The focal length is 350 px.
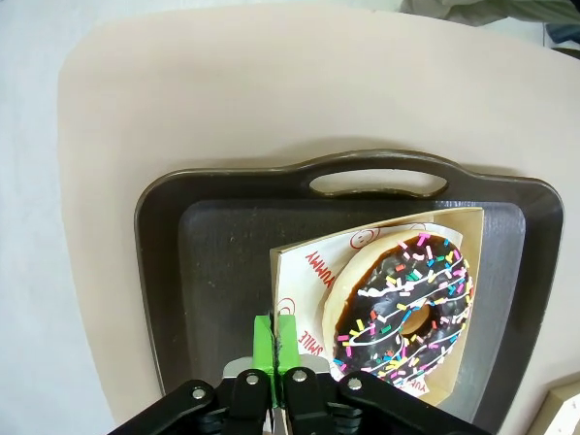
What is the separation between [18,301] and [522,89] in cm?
165.8

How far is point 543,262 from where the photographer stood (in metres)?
0.213

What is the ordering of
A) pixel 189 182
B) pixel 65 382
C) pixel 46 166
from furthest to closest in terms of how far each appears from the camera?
pixel 65 382 > pixel 46 166 > pixel 189 182

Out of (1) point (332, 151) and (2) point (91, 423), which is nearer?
(1) point (332, 151)

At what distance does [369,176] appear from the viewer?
0.212 meters

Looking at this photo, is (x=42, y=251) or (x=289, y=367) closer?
(x=289, y=367)

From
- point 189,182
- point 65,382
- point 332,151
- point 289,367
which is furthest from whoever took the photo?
point 65,382

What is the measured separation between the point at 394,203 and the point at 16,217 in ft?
4.583

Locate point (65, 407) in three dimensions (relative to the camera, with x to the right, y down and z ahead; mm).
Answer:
(-1071, 897, 1253)

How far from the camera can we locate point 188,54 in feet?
0.652

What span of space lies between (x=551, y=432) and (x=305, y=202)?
0.429 meters

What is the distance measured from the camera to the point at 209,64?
0.659 feet

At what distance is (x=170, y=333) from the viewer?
0.220 metres

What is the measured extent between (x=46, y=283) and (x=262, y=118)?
133.7cm

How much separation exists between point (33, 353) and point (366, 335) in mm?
1659

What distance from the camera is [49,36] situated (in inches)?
36.44

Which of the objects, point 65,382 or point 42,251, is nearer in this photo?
point 42,251

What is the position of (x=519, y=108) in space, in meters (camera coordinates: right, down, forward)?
(0.168, -0.081, 0.210)

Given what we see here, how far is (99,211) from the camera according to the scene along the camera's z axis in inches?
8.56

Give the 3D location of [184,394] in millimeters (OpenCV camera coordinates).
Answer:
(-30, 51, 89)

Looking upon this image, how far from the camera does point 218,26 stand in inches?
7.72

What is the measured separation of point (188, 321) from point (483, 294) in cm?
21.9

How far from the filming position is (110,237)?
0.726 ft
